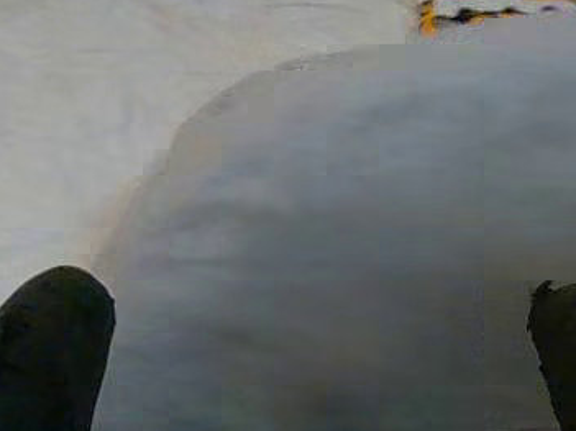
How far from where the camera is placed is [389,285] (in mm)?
160

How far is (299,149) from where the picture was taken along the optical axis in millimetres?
183

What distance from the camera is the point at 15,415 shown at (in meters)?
0.067

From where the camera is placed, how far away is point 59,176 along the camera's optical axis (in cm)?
43.0

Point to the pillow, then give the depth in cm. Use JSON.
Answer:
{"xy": [471, 256], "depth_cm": 15.7}

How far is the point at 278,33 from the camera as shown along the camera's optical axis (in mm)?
594

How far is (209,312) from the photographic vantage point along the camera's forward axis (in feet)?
0.548

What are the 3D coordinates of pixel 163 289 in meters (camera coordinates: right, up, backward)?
(-0.032, -0.019, -0.170)

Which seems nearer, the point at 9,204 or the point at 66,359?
the point at 66,359

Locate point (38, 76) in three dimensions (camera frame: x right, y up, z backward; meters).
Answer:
(-0.199, 0.111, -0.531)

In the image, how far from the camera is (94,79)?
52.8 centimetres

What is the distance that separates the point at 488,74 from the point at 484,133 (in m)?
0.021

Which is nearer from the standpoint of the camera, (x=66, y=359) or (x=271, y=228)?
(x=66, y=359)

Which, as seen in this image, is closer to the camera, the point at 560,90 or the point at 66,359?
the point at 66,359

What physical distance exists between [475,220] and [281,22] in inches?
19.12

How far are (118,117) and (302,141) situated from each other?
0.333 meters

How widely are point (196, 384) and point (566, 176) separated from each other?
0.347ft

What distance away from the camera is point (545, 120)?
0.170 meters
